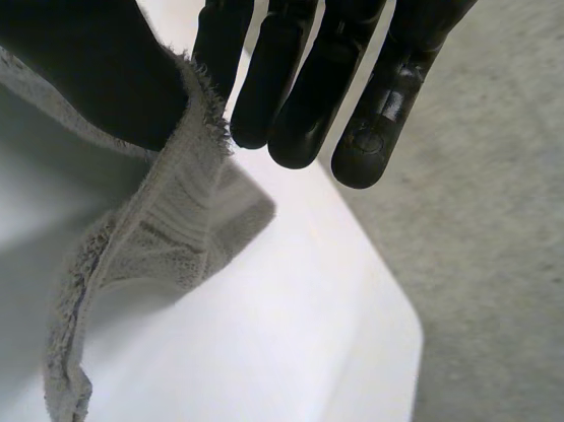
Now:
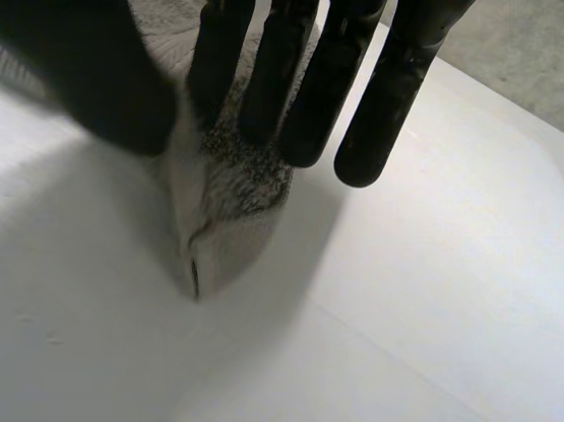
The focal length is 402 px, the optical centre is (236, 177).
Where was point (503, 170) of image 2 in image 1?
[299, 335]
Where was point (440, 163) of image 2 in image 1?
[246, 322]
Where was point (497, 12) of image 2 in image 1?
[397, 197]
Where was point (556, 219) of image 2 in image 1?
[308, 381]
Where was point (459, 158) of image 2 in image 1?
[267, 319]
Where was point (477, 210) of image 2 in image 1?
[243, 364]
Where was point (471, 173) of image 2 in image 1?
[265, 334]
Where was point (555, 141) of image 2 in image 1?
[389, 310]
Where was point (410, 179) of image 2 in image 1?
[209, 331]
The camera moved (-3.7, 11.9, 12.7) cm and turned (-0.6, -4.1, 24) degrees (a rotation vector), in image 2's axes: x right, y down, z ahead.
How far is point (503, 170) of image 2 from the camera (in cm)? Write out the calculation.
Match in image 1: (299, 335)
Lens distortion: small
With the camera's turn undone = (299, 335) rotated by (0.6, 4.1, -24) degrees = (387, 287)
Parallax in y = 287 - 170 = 117 px
Pixels from centre = 287 - 177 = 110 px
Depth = (focal length * move down - pixels from centre * move ahead) / parallax = (402 * 11.9 - 110 * 12.7) / 117 = (4783.8 - 1397) / 117 = 3386.8 / 117 = 28.9 cm
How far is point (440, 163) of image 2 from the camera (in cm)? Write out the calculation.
Match in image 1: (246, 322)
Lens distortion: small
With the camera's turn undone = (246, 322) rotated by (0.6, 4.1, -24) degrees = (332, 296)
Parallax in y = 296 - 163 = 133 px
Pixels from centre = 296 - 177 = 119 px
Depth = (focal length * move down - pixels from centre * move ahead) / parallax = (402 * 11.9 - 119 * 12.7) / 133 = (4783.8 - 1511.3) / 133 = 3272.5 / 133 = 24.6 cm
